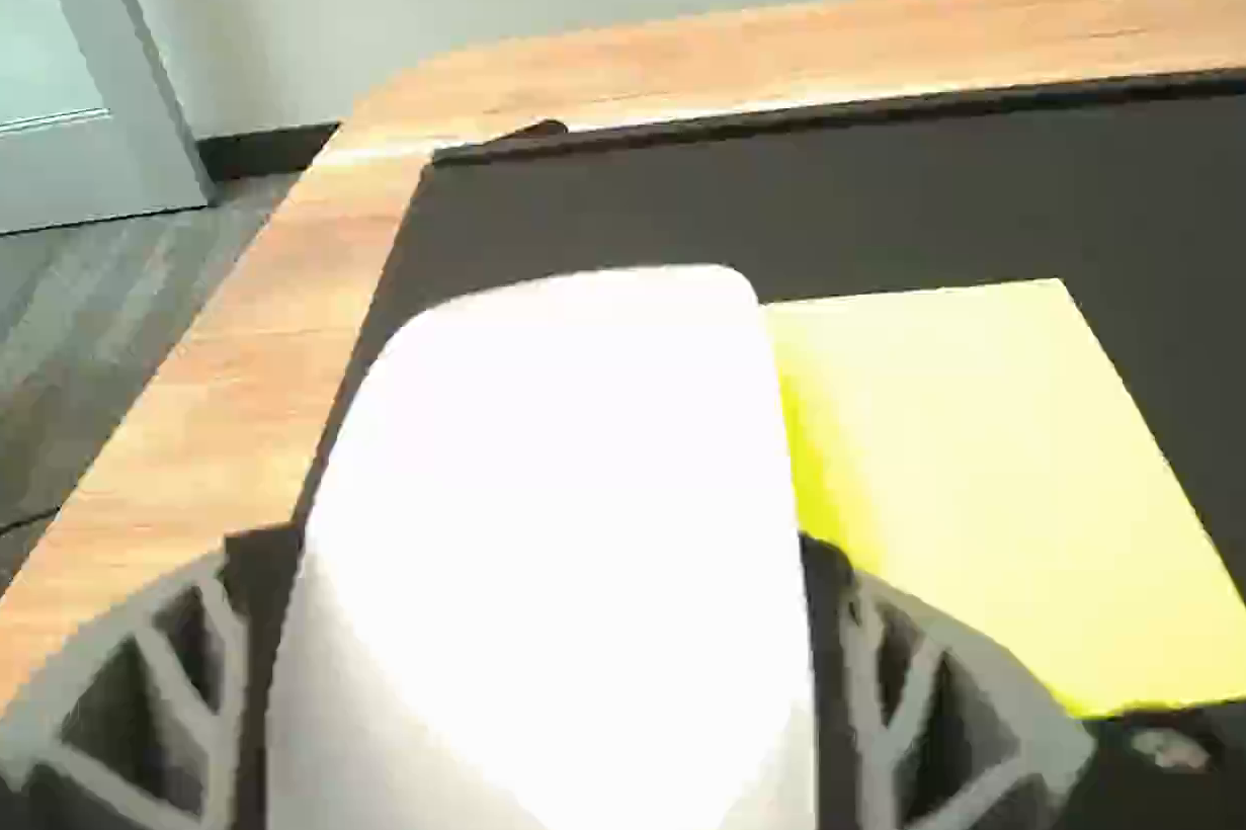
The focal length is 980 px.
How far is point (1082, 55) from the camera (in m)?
0.542
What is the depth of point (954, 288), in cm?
15.8
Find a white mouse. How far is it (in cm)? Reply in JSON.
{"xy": [559, 636], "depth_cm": 9.3}
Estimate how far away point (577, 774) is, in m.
0.083
